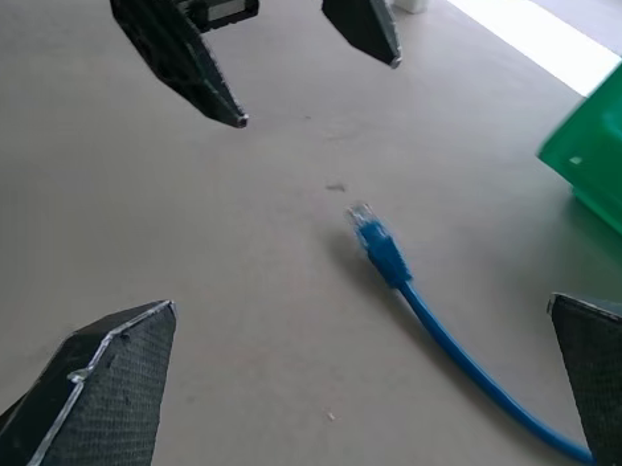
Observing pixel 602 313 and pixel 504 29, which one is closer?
pixel 602 313

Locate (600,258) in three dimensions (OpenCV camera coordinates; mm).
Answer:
(128, 12, 230)

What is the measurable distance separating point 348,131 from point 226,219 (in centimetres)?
8.9

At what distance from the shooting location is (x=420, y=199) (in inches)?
9.74

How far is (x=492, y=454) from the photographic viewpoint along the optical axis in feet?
0.549

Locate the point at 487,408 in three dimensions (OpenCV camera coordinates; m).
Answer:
(0.062, 0.061, 0.179)

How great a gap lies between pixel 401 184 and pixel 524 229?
0.060 metres

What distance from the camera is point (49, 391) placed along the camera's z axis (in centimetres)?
6.5

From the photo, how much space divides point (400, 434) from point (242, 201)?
12.1cm

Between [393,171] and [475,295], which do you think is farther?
[393,171]

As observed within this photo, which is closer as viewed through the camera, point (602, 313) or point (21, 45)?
point (602, 313)

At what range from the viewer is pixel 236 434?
6.52 inches

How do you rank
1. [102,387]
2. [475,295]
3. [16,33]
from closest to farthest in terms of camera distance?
[102,387] < [475,295] < [16,33]

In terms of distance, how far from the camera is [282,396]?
0.579 ft

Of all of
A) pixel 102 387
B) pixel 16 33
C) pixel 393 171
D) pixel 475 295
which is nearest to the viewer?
pixel 102 387

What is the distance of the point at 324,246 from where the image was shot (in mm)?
223

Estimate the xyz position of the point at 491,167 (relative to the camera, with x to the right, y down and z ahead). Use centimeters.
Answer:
(9.2, -3.3, 26.7)

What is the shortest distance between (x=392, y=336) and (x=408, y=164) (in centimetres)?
10.2

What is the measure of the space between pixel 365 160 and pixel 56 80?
0.577 ft

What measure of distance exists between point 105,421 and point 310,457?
0.351ft

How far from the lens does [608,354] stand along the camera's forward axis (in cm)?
8.1

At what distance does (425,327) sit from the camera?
0.647 feet

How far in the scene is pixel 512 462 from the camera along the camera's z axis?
0.166m
